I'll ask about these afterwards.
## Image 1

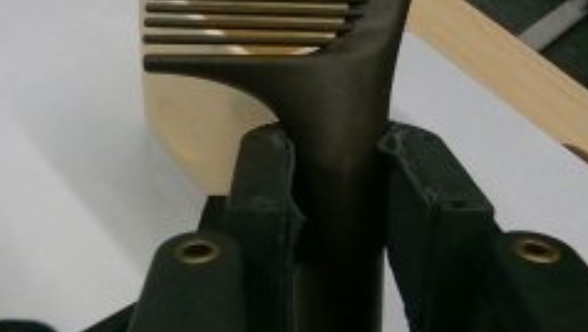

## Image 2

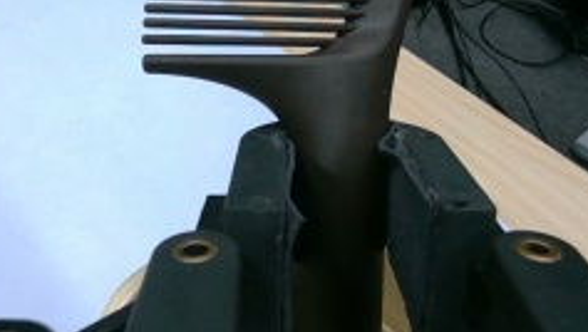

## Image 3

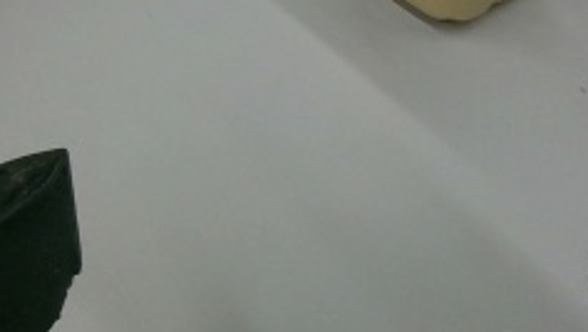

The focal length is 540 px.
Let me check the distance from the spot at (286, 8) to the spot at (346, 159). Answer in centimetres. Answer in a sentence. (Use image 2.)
Taking depth into account, the spot at (286, 8) and the spot at (346, 159) are 2.9 centimeters apart.

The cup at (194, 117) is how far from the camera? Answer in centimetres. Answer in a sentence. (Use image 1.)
The camera is separated from the cup at (194, 117) by 22.7 centimeters.

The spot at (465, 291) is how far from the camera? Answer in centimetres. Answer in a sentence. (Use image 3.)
The z-distance from the camera to the spot at (465, 291) is 18.9 centimeters.

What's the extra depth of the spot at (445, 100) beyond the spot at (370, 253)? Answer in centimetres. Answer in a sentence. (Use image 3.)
The front-to-back separation from the spot at (370, 253) back to the spot at (445, 100) is 4.0 centimeters.

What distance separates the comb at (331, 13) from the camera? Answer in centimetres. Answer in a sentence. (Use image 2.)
The scene depth at the comb at (331, 13) is 9.5 centimeters.

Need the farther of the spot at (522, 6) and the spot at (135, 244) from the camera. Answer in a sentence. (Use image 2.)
Between the spot at (522, 6) and the spot at (135, 244), the greater distance from the camera belongs to the spot at (522, 6).

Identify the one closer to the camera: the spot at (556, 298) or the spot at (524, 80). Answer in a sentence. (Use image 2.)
Comparing the spot at (556, 298) with the spot at (524, 80), the nearer to the camera is the spot at (556, 298).

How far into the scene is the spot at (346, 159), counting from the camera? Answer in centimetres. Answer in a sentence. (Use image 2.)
The camera sees the spot at (346, 159) at a depth of 9.6 centimeters.

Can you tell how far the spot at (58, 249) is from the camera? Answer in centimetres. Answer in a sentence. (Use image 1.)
The spot at (58, 249) has a depth from the camera of 24.4 centimeters.

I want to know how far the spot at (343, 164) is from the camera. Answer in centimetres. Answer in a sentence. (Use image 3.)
Looking through the camera, the spot at (343, 164) is about 21.7 centimeters away.

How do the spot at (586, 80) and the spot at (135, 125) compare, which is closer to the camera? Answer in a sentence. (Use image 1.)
Of the spot at (586, 80) and the spot at (135, 125), nearest the camera position is the spot at (135, 125).

